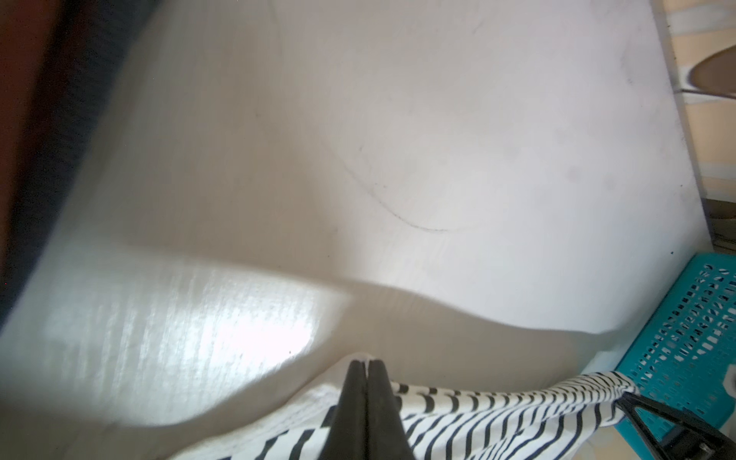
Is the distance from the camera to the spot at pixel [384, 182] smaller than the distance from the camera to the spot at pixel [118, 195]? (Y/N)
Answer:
N
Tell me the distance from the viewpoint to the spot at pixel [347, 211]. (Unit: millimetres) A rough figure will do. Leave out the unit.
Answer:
98
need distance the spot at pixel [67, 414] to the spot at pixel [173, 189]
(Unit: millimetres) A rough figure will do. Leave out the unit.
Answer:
75
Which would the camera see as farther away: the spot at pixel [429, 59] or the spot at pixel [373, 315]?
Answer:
spot at pixel [373, 315]
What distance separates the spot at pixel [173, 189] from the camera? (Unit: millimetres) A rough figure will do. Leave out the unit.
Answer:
71
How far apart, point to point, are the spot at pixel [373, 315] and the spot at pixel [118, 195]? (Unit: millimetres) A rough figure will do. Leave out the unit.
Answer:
101
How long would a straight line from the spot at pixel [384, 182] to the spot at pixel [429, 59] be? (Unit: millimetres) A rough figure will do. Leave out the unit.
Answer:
43
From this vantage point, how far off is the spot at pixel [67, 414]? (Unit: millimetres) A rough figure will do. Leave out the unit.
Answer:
79
